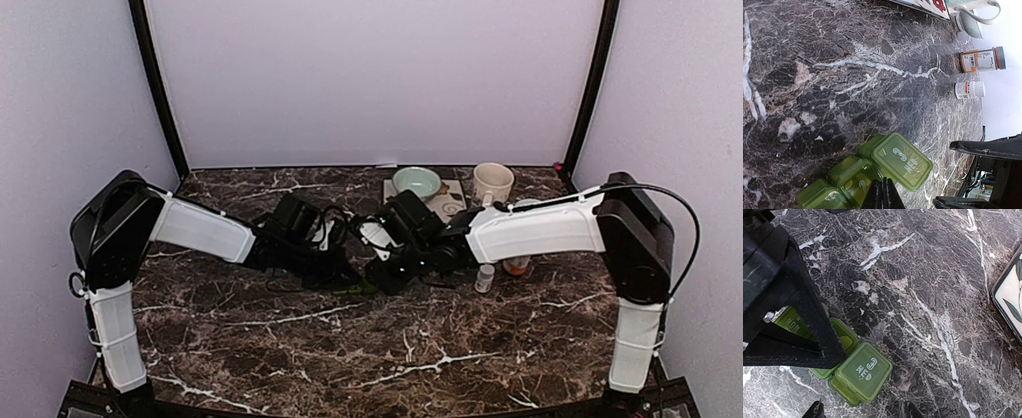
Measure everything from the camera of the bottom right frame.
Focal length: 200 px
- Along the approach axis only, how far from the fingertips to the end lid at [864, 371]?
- 2.9 centimeters.
